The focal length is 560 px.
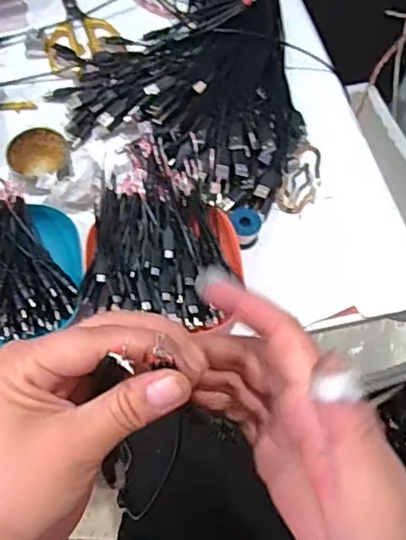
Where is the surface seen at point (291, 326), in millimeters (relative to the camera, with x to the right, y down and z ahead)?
(39, 26, 256)

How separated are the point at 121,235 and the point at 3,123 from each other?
8.52 inches

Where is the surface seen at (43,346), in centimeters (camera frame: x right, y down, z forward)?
(-6.8, 3.3, 23.1)

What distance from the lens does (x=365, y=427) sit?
8.16 inches

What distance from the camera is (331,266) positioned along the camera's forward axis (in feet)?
1.786

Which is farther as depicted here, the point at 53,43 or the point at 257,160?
the point at 53,43

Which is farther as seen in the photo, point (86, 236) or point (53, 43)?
point (53, 43)

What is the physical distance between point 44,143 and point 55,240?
0.403ft

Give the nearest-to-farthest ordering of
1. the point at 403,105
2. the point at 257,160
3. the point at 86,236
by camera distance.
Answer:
the point at 86,236 → the point at 257,160 → the point at 403,105

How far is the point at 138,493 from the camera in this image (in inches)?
20.32

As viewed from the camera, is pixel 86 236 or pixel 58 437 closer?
pixel 58 437

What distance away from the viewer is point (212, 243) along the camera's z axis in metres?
0.500

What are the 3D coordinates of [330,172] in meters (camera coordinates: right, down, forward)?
(0.127, -0.097, 0.595)

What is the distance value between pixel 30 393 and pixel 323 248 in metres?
0.382

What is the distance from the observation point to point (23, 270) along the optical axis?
46.9cm

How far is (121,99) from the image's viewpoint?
578 millimetres

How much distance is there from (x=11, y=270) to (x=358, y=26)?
781 millimetres

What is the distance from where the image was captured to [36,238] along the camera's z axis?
1.624ft

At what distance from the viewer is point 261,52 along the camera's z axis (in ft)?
2.061

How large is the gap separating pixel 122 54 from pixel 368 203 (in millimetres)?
310

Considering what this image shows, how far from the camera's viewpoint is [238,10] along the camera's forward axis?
61.9cm

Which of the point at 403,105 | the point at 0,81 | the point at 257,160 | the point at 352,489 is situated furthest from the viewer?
the point at 403,105

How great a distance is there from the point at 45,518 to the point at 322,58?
0.595 meters
